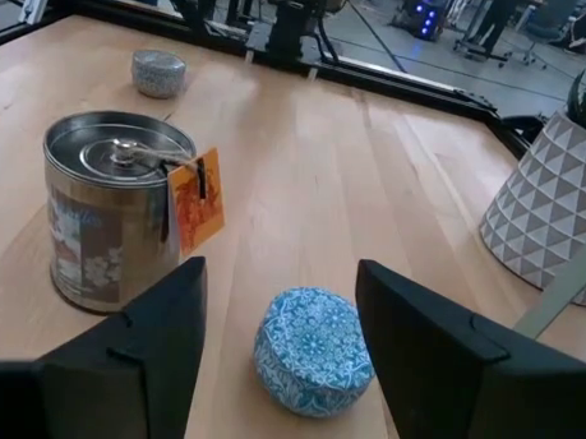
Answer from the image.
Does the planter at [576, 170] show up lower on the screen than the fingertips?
no
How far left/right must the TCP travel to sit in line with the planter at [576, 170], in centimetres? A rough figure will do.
right 24 cm
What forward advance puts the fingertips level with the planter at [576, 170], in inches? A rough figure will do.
8 in
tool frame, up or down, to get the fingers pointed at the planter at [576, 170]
down
